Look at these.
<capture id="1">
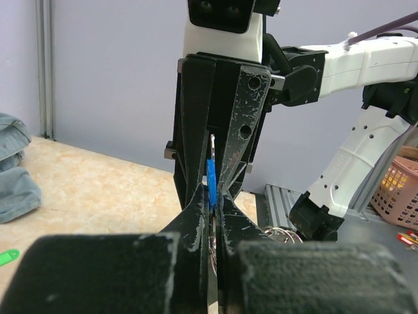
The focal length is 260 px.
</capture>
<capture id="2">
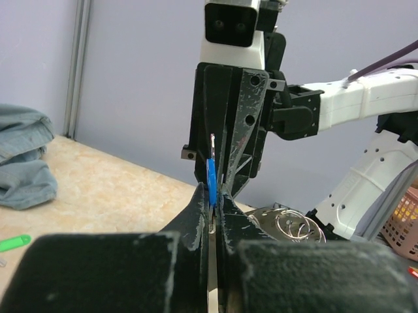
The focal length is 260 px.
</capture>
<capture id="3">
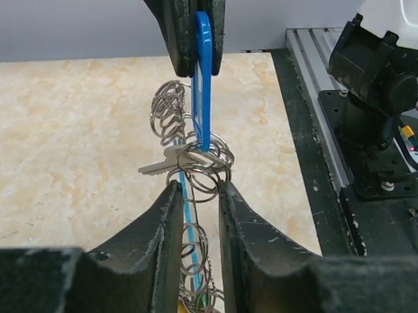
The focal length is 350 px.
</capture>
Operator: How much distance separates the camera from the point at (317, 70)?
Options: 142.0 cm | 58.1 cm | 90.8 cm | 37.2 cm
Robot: 58.1 cm
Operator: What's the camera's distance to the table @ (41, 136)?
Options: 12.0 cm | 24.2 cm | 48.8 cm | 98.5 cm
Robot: 48.8 cm
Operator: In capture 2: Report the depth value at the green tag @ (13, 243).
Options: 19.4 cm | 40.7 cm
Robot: 40.7 cm
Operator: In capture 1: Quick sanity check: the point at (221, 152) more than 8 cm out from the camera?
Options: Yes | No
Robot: Yes
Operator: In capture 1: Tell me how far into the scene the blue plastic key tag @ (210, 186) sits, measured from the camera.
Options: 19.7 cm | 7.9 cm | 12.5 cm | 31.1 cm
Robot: 12.5 cm
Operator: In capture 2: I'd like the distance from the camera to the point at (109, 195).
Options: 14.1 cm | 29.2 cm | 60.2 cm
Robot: 60.2 cm
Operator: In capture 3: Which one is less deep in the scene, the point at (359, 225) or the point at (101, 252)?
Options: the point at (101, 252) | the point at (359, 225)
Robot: the point at (101, 252)
